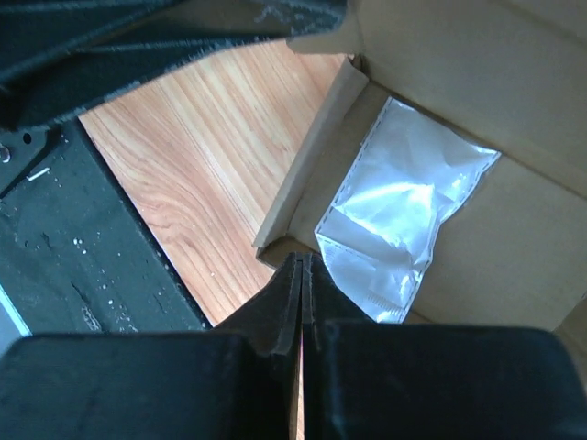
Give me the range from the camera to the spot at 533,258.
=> Estimated at 15.7 centimetres.
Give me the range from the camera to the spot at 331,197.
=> Estimated at 17.5 centimetres.
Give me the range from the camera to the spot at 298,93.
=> Estimated at 17.6 centimetres.
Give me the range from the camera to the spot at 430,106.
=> Estimated at 14.8 centimetres.
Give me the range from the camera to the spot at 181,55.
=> Estimated at 8.7 centimetres.
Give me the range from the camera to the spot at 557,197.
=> Estimated at 15.0 centimetres.
